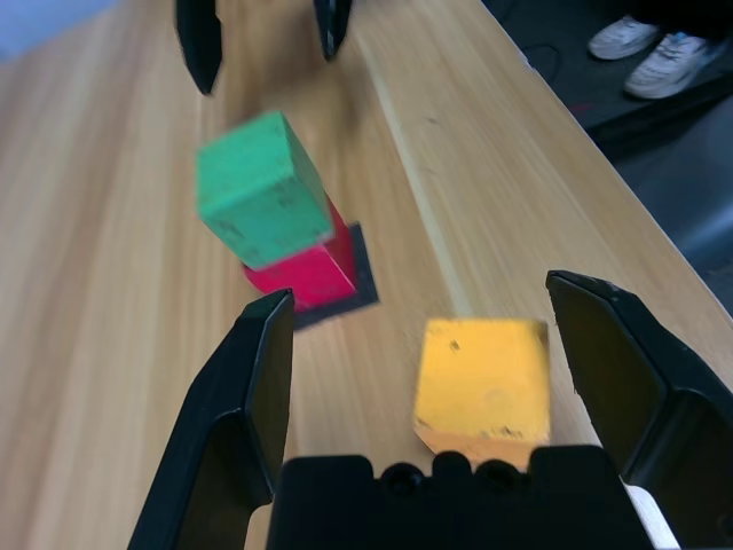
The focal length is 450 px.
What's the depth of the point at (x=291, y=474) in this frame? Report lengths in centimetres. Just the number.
6.3
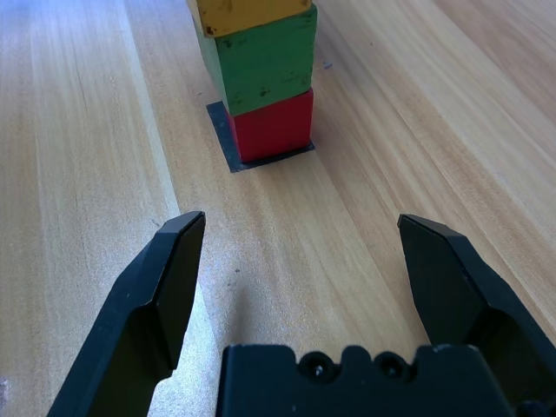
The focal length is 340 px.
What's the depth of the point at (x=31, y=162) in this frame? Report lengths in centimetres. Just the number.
19.7
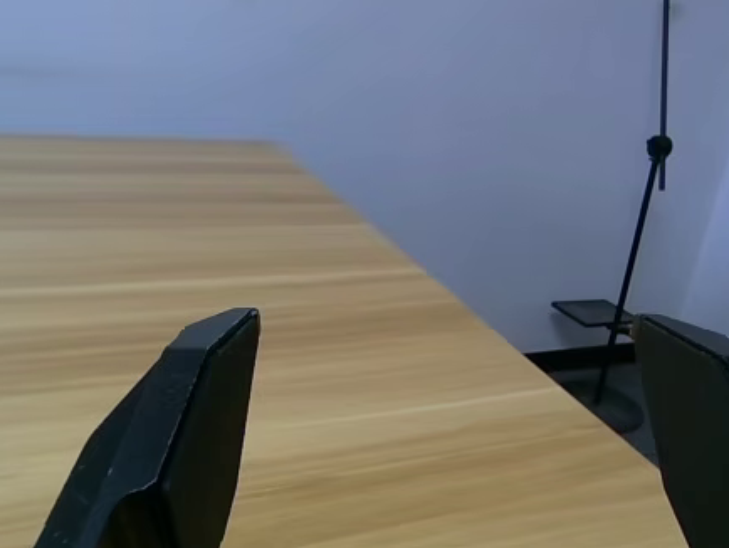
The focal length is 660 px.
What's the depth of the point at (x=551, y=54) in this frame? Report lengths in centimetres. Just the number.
128.3
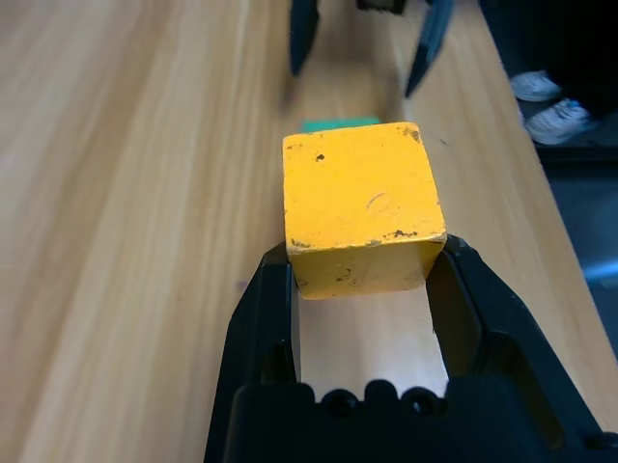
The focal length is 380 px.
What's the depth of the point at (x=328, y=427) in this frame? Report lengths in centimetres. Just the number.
5.7
